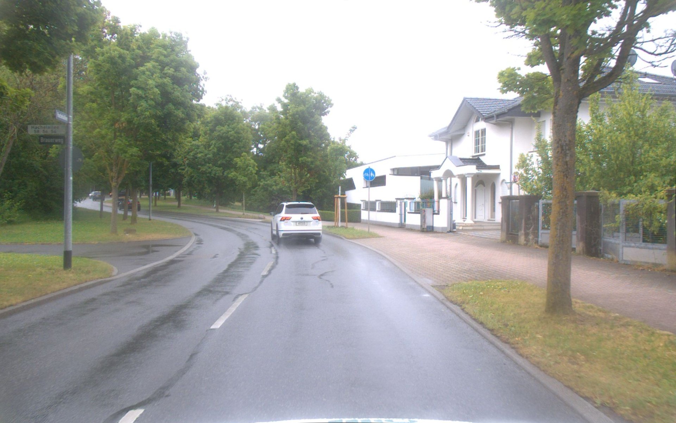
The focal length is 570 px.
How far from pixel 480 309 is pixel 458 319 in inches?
14.9

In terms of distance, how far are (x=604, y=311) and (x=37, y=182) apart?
36.2 meters

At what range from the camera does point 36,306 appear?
8.55 metres

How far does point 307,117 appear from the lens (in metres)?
40.2

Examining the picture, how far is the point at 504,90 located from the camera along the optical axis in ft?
28.8

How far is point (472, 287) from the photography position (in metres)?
9.98

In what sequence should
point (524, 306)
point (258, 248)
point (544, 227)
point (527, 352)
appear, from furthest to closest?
1. point (258, 248)
2. point (544, 227)
3. point (524, 306)
4. point (527, 352)

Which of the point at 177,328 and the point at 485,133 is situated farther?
the point at 485,133

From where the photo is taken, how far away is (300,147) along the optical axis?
3898 cm

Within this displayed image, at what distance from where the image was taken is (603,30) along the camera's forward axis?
6200 millimetres

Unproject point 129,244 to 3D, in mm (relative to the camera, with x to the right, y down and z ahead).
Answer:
(-8375, 1337, 22251)

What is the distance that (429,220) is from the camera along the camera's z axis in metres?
28.3

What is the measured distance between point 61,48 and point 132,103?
56.3 feet

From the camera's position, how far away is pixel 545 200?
60.8ft

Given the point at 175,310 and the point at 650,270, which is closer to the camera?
the point at 175,310

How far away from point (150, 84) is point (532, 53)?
59.4 ft

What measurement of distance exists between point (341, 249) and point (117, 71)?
41.5ft

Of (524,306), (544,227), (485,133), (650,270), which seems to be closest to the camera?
(524,306)

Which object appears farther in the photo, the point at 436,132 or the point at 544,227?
the point at 436,132

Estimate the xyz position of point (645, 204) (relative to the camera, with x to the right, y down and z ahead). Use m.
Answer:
(6.67, -0.08, 12.55)

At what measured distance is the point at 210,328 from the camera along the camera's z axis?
279 inches

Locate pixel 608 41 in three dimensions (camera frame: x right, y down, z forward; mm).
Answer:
(2922, -1745, 6257)

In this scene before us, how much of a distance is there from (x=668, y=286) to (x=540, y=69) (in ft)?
13.6
